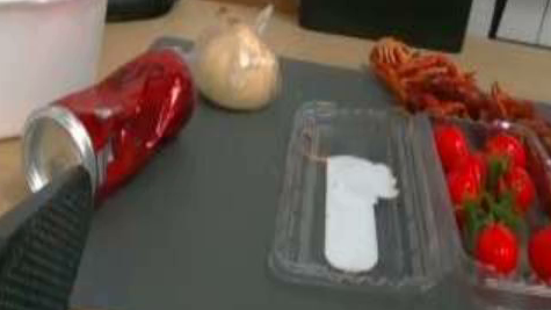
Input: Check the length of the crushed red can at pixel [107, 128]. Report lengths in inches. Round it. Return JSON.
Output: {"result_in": 5}
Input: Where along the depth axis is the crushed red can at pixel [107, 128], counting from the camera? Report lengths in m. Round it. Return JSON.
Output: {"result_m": 0.36}
